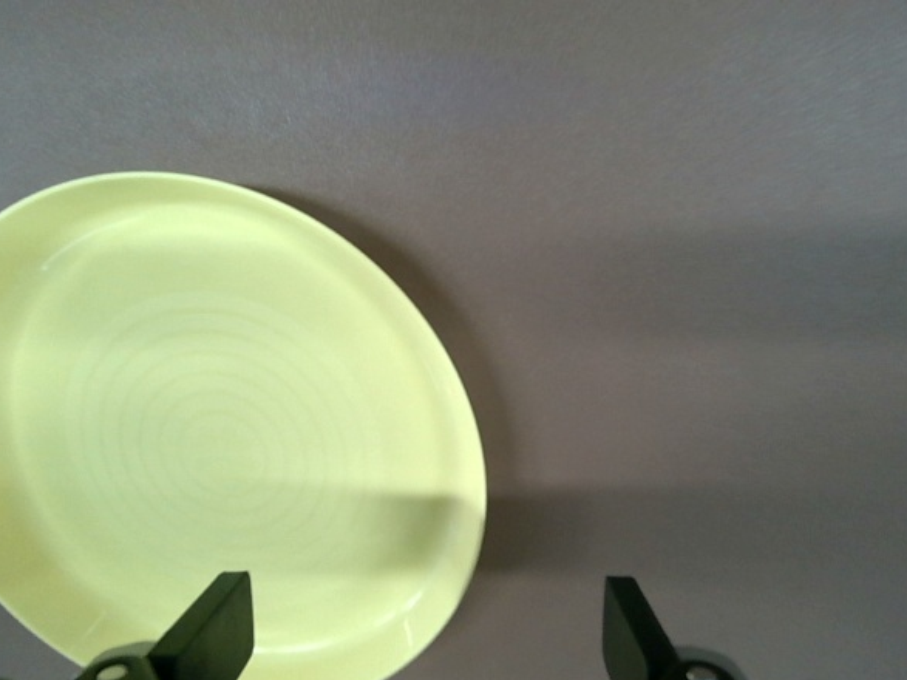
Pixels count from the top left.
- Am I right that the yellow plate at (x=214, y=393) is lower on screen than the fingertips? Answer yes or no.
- no
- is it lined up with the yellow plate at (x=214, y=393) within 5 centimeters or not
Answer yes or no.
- no
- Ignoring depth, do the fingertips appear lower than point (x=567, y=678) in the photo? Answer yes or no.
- no
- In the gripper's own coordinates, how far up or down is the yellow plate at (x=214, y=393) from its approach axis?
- 5.0 centimeters up
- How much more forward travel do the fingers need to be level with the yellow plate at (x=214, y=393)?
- roughly 3.4 centimeters
